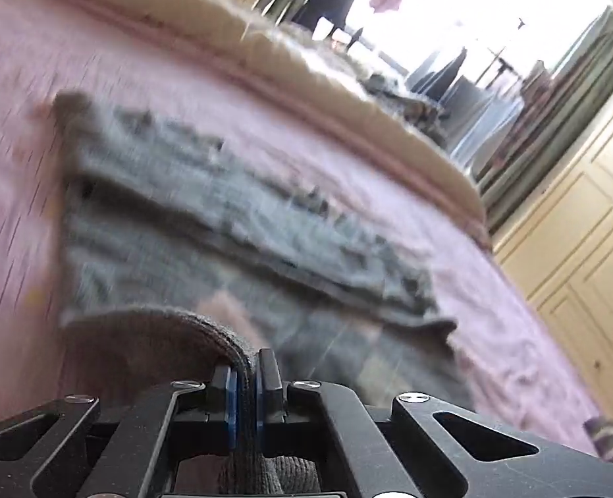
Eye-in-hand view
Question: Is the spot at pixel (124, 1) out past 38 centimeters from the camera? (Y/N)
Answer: Y

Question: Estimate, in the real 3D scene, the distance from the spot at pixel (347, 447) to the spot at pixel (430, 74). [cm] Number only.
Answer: 265.9

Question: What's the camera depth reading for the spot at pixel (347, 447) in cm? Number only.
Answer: 7.7

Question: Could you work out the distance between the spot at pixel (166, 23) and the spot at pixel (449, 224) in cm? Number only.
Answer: 70.4

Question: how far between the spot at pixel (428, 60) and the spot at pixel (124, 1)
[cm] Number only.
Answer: 224.9

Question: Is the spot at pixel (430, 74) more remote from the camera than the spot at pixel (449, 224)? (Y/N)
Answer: Y

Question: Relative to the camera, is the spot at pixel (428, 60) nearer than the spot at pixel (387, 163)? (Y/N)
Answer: N

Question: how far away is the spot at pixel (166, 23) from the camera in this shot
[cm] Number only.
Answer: 75.5

